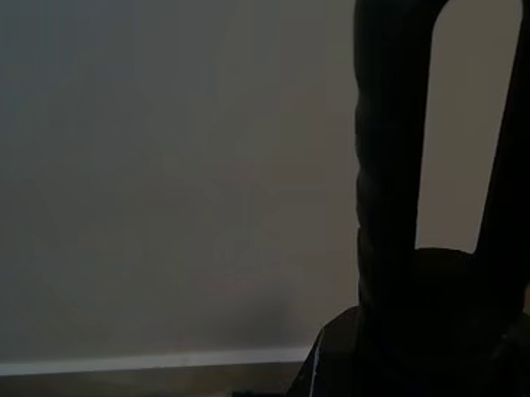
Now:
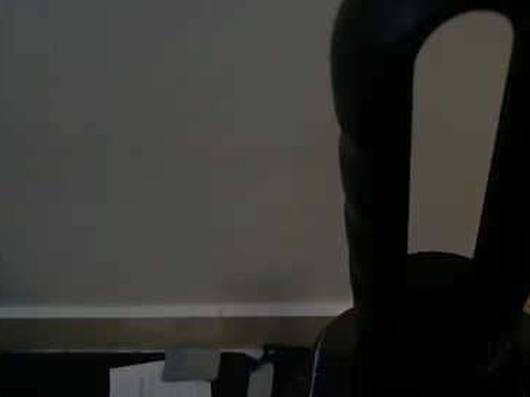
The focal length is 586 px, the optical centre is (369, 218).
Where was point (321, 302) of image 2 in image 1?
[290, 346]
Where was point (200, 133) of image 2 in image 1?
[155, 177]
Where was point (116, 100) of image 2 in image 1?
[67, 145]
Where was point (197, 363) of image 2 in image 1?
out of view
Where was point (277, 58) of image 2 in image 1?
[232, 98]
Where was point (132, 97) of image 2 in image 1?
[83, 142]
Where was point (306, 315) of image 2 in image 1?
[275, 360]
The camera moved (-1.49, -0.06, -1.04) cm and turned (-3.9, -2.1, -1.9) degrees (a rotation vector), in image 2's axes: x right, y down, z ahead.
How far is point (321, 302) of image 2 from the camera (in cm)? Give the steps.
Match in image 1: (290, 346)
Lens distortion: small
With the camera's turn undone = (290, 346) rotated by (3.9, 2.1, 1.9) degrees = (309, 302)
Disparity in x = 309 - 321 = -12 px
Pixels from centre = 309 - 369 = -60 px
Depth = (focal length * move right - pixels from centre * move ahead) / disparity = (586 * (-1.49) - (-60) * (-1.04)) / (-12) = (-873.14 - 62.4) / (-12) = -935.54 / (-12) = 78.0 cm
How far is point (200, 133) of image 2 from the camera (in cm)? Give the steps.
Match in image 1: (155, 177)
Lens distortion: small
With the camera's turn undone = (155, 177) rotated by (3.9, 2.1, 1.9) degrees = (180, 131)
Disparity in x = 180 - 200 = -20 px
Pixels from centre = 180 - 369 = -189 px
Depth = (focal length * move right - pixels from centre * move ahead) / disparity = (586 * (-1.49) - (-189) * (-1.04)) / (-20) = (-873.14 - 196.56) / (-20) = -1069.7 / (-20) = 53.5 cm
